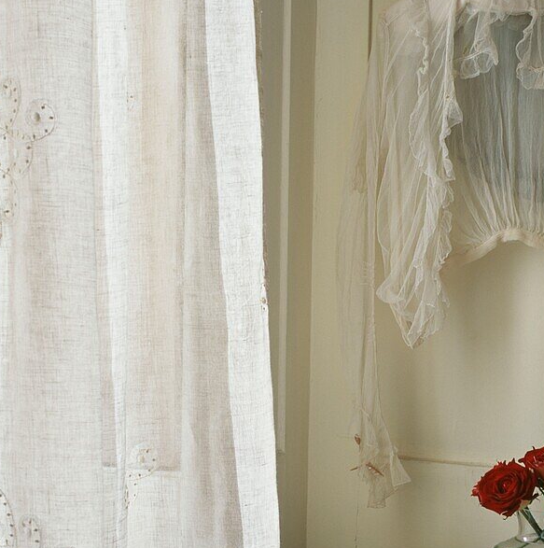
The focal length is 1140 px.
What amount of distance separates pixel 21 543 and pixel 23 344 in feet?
0.80

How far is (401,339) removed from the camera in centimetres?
250

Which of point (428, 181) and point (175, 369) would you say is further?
point (428, 181)

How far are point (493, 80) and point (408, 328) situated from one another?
517mm

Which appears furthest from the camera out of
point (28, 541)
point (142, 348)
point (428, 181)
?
point (428, 181)

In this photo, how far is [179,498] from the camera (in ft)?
5.73

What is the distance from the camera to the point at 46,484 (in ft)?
4.60

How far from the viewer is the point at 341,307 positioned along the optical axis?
2382 millimetres

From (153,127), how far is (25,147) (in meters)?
0.35

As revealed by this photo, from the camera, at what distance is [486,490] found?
2.01 metres

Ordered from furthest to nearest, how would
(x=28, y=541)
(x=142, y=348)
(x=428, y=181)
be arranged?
(x=428, y=181), (x=142, y=348), (x=28, y=541)

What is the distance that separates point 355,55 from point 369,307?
1.92 ft

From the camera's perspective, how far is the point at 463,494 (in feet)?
7.97

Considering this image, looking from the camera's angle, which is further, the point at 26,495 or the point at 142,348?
the point at 142,348

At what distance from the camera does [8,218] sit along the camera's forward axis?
1.39 metres

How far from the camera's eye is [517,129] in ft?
7.35

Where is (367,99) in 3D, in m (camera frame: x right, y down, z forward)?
(0.20, -0.36, 2.38)

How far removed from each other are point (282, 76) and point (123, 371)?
104cm

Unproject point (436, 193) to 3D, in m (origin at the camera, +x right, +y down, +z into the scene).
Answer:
(0.32, -0.15, 2.20)

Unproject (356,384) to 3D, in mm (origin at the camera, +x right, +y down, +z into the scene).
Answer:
(178, 231, 2371)

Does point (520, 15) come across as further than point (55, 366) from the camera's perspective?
Yes

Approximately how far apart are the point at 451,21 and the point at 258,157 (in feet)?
1.92

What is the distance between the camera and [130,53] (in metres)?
1.66
